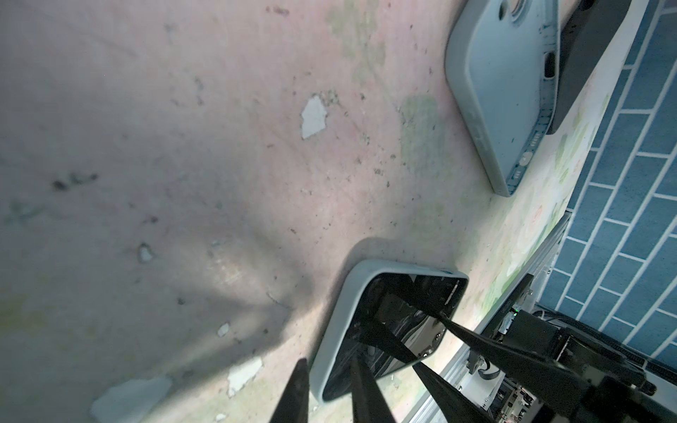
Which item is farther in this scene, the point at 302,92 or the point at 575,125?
the point at 575,125

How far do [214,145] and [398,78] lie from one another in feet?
0.240

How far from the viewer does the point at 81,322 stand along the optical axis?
5.7 cm

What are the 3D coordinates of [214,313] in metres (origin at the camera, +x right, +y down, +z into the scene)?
(-0.038, 0.025, 0.078)

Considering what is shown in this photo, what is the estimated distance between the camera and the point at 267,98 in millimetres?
66

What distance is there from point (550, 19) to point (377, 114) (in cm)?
14.2

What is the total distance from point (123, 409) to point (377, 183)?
113 mm

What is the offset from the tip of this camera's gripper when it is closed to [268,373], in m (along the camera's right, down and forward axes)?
(-0.025, 0.006, 0.009)

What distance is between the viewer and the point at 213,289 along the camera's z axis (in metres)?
0.075

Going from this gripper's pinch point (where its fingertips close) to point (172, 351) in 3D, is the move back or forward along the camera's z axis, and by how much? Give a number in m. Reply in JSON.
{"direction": "back", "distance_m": 0.021}

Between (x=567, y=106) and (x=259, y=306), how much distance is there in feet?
0.946

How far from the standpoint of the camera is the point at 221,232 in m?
0.071

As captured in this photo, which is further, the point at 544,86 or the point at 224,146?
the point at 544,86

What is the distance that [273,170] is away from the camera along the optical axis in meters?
0.074

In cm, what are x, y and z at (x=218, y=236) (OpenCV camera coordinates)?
(-3.3, 0.1, 7.1)

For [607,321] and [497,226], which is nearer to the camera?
[497,226]

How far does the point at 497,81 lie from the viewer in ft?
0.444

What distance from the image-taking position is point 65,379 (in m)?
0.059

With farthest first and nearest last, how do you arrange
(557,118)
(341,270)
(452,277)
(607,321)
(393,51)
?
(607,321)
(557,118)
(452,277)
(341,270)
(393,51)

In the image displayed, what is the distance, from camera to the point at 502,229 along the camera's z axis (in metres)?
0.247

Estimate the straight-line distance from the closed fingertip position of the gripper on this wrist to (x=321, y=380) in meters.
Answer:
0.029

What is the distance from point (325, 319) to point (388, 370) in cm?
8.1

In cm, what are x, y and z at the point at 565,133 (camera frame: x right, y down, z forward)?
(27.2, -10.5, 27.2)

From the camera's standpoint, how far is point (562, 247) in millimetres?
567

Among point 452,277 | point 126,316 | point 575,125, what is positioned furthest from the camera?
point 575,125

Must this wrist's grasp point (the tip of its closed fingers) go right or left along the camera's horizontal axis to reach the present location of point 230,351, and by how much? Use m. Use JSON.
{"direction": "left", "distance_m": 0.035}

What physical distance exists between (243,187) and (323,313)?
0.068m
